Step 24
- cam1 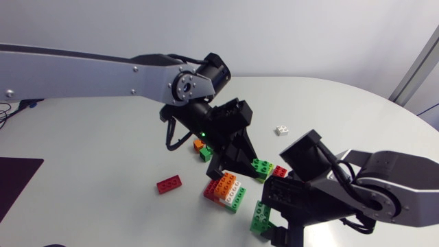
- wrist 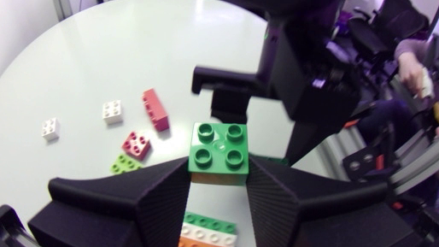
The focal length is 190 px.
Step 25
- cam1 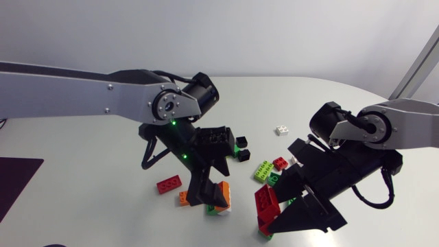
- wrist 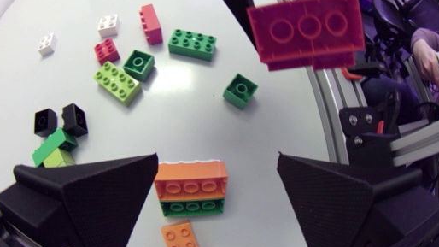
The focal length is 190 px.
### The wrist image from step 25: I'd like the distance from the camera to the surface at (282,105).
257 mm

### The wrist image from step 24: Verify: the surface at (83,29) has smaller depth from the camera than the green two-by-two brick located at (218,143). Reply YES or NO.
NO

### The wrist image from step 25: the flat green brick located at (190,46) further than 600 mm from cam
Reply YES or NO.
NO

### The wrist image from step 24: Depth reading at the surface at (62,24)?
487 mm

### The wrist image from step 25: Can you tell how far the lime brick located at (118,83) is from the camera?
213 mm

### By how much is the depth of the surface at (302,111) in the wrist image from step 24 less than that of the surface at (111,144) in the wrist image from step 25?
111 mm

